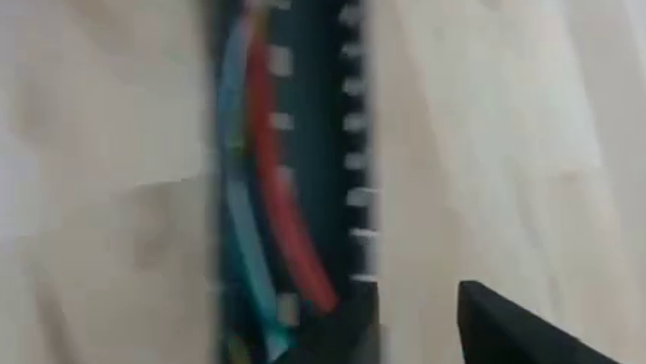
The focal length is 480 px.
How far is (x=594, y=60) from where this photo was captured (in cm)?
23.7

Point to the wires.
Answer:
[260,152]

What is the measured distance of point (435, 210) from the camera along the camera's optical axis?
0.206 metres

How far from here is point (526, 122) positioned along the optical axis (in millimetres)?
222

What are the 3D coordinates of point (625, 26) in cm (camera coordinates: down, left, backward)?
(-8.3, -16.1, -24.4)

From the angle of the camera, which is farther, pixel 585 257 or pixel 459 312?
pixel 585 257

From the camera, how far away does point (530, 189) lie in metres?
0.217

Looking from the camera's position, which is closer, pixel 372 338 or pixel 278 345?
pixel 372 338

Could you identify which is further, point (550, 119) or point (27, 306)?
point (550, 119)

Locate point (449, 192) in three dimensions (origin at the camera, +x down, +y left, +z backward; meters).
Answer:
(0.005, -0.056, -0.209)

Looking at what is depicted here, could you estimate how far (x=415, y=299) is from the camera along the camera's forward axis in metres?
0.198

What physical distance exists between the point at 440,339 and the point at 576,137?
0.120m

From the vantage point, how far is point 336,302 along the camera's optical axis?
0.620 feet

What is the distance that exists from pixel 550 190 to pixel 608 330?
0.241ft

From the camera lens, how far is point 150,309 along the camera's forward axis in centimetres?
17.9

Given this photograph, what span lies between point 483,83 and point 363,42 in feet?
0.196

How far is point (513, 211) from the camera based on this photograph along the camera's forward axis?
0.701ft

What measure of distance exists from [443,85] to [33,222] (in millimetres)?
170
